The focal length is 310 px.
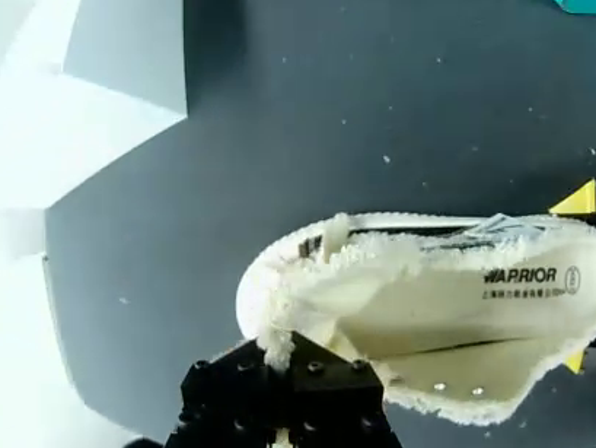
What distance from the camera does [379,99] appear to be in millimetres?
209

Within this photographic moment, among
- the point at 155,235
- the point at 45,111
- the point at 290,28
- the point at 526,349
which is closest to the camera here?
the point at 526,349

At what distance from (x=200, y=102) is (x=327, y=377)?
273 millimetres

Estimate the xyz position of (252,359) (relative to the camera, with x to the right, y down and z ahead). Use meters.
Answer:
(-0.014, 0.042, 0.088)

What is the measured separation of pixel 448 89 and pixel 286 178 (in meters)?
0.142

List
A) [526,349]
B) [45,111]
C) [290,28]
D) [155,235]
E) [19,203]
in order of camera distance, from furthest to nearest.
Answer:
[19,203]
[155,235]
[290,28]
[45,111]
[526,349]

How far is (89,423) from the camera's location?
38.02 inches

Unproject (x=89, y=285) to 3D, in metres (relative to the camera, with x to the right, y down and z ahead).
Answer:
(-0.291, 0.087, 0.355)

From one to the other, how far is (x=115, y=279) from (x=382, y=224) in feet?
1.028

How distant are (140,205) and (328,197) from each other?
0.209m

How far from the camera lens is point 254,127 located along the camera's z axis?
24.9cm

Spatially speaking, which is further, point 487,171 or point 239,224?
point 239,224

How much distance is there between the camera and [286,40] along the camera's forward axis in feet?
0.781

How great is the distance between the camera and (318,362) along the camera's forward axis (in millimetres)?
86

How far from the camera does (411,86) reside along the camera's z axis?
19.9 centimetres

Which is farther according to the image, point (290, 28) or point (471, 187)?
point (290, 28)

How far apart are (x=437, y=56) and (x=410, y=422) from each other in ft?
0.921

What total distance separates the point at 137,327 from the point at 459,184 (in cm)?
35.3

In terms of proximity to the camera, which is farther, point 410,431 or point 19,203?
point 19,203

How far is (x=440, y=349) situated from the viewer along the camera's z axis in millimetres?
171

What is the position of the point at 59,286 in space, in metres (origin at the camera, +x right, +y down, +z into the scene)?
(-0.408, 0.108, 0.404)

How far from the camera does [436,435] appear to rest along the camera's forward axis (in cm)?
18.5

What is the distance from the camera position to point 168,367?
0.293 m
